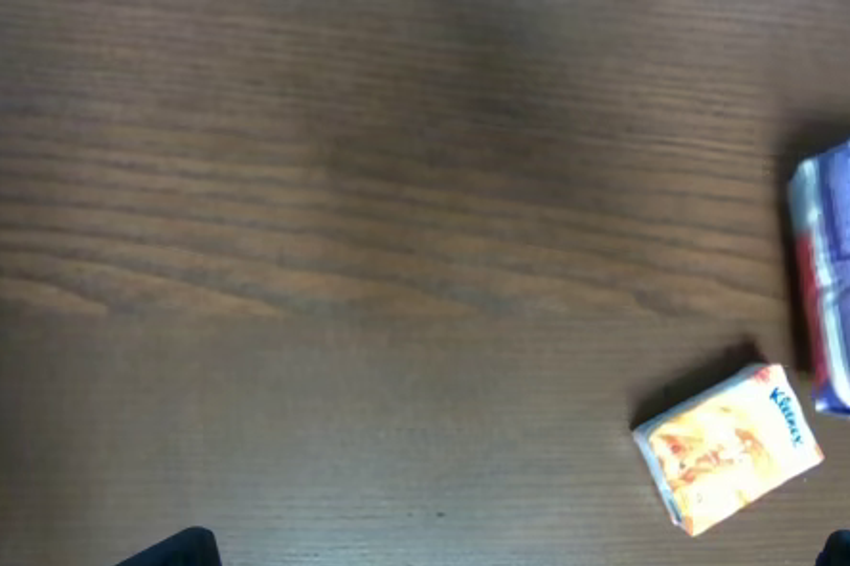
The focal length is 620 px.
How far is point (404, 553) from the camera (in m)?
0.28
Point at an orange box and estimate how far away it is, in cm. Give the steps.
Pixel: (730, 446)
Edge pixels: (655, 487), (800, 409)
Apparent size = √((800 - 655)² + (487 - 409)²) = 165 px
True size ≈ 7.6 cm
Distance from the camera = focal length × true size / apparent size = 620 × 7.6 / 165 = 28.6 cm
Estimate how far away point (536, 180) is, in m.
0.31
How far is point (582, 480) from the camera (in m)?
0.30
